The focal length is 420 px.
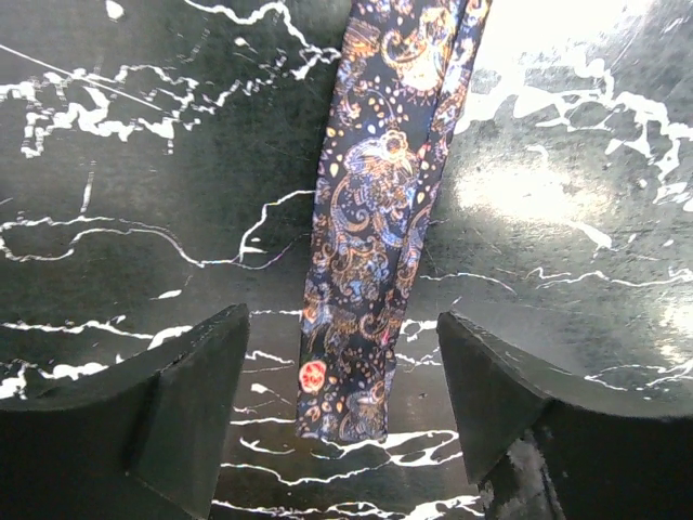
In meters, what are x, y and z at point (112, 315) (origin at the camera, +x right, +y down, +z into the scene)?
(-0.103, 0.023, 0.182)

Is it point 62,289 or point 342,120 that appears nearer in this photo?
point 342,120

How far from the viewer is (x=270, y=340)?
18.4 cm

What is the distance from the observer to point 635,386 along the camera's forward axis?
0.613 feet

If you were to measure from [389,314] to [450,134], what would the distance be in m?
0.066

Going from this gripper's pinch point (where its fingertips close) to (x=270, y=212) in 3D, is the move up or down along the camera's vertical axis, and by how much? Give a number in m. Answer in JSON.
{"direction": "up", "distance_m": 0.038}

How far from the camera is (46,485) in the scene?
0.055 metres

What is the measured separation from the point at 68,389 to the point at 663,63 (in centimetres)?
18.0

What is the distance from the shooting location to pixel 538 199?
0.151 meters

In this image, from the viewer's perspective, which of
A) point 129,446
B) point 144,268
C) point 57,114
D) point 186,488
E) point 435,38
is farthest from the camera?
point 144,268

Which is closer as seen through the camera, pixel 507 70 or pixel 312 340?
pixel 507 70

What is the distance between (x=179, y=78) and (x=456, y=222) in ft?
0.355

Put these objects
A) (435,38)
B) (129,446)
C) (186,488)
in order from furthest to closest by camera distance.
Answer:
(435,38) → (186,488) → (129,446)

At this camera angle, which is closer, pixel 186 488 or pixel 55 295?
pixel 186 488

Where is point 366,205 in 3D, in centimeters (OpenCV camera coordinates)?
(0.6, -1.9, 14.0)

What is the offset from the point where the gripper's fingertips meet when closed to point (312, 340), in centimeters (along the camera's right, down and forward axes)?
(-1.1, 0.9, 0.7)

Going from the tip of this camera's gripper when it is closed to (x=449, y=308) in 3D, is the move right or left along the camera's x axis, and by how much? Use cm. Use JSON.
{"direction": "right", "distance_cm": 4.4}

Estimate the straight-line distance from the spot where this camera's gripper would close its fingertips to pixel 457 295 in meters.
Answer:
0.051

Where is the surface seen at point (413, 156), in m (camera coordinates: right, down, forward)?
(0.021, -0.034, 0.135)

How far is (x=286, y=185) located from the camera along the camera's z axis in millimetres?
153

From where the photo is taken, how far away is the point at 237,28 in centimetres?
13.2

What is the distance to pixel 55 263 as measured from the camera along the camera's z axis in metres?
0.172

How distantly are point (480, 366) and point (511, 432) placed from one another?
2.2cm

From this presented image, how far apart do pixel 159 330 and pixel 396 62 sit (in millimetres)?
145

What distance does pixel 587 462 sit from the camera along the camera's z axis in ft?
0.198

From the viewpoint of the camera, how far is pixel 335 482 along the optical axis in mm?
224

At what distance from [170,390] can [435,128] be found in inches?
4.24
